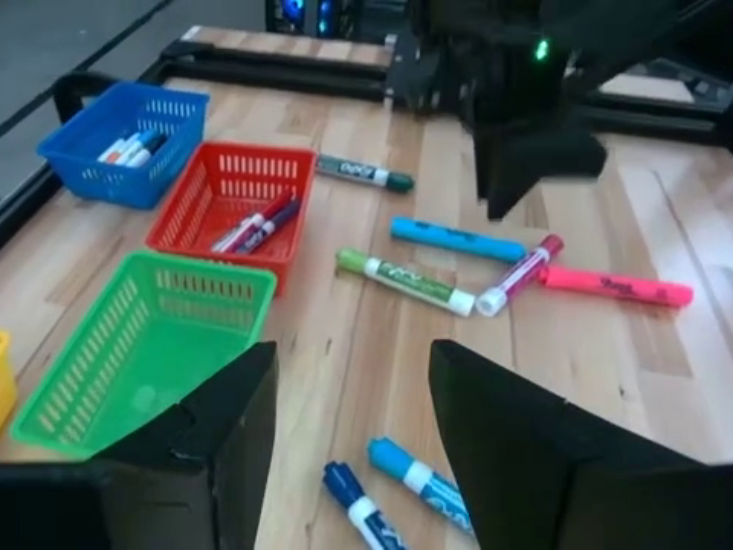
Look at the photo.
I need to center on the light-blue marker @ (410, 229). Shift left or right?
Right

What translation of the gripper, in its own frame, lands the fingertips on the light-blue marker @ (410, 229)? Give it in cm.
Right by 7.8 cm, then down by 5.8 cm, then forward by 35.1 cm

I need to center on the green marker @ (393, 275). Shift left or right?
Right

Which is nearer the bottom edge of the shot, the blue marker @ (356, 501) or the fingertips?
The blue marker @ (356, 501)

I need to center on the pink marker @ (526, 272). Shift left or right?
Right

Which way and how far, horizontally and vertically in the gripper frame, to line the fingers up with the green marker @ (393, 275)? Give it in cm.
Right by 5.6 cm, then down by 8.3 cm

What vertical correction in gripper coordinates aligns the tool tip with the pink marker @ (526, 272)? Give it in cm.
Down by 8.2 cm

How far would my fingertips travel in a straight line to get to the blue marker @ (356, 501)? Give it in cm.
20.7 cm

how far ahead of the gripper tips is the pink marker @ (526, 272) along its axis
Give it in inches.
11.9 in

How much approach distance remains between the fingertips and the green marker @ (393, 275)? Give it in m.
0.296 m

